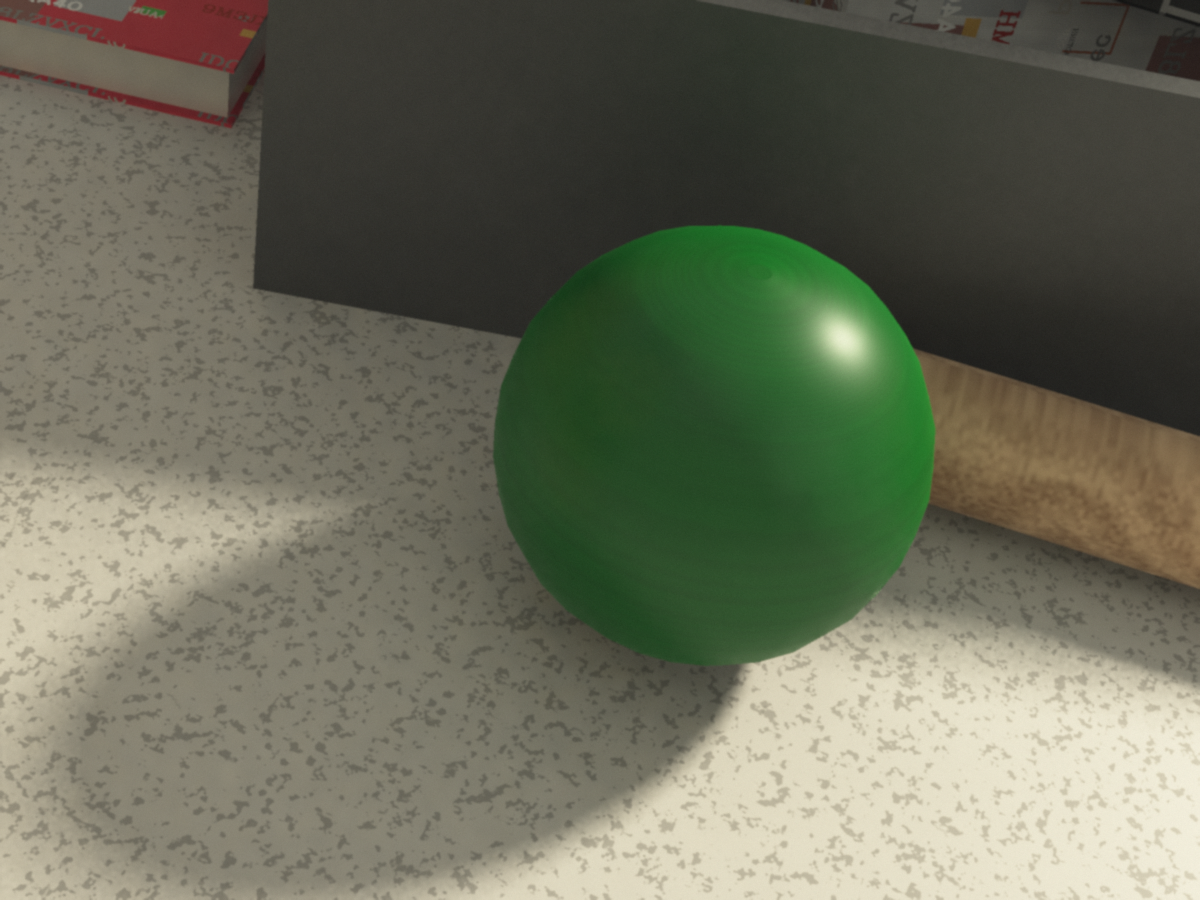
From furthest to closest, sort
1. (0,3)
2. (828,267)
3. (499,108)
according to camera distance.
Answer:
(0,3) → (499,108) → (828,267)

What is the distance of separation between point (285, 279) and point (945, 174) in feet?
0.394

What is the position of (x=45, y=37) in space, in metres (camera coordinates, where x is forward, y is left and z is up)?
(0.389, 0.111, 0.083)

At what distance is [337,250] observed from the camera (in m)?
0.350

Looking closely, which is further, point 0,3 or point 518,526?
point 0,3

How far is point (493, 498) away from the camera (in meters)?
0.327

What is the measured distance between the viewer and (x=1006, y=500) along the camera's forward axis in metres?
0.328

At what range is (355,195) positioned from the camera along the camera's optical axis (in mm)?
342

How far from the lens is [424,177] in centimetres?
33.8

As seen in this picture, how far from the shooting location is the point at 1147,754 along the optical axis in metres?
0.309

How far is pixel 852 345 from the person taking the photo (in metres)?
0.271

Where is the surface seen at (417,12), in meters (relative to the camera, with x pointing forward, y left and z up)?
(0.316, 0.030, 0.071)

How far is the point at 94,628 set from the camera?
0.960 ft

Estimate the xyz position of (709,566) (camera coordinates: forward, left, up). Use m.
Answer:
(0.266, -0.015, -0.016)

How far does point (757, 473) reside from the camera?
26.2 cm

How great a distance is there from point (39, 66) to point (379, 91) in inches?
4.05

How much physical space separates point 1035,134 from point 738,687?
0.104 meters

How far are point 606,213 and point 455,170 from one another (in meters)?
0.027

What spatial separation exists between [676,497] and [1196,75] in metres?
0.224

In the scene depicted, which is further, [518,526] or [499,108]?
[499,108]

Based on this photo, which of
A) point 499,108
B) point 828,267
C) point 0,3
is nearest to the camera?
point 828,267

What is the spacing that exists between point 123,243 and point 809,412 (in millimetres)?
156

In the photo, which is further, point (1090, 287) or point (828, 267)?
point (1090, 287)
